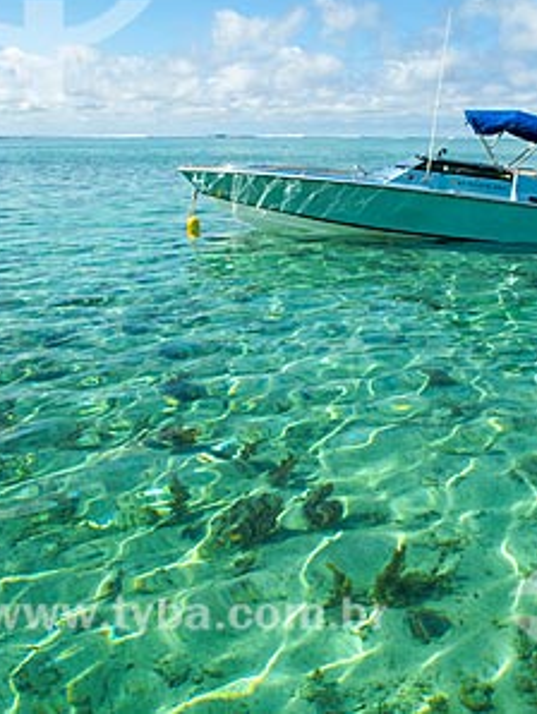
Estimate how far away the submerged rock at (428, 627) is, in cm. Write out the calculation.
Edge pixels: (408, 625), (451, 625)
Real size ≈ 25.1 cm
Size in the image = 451 − 408 = 43 px
Focal length ≈ 690 px
Distance from the camera = focal length × real size ÷ size in the image = 690 × 25.1 ÷ 43 = 402.8 cm
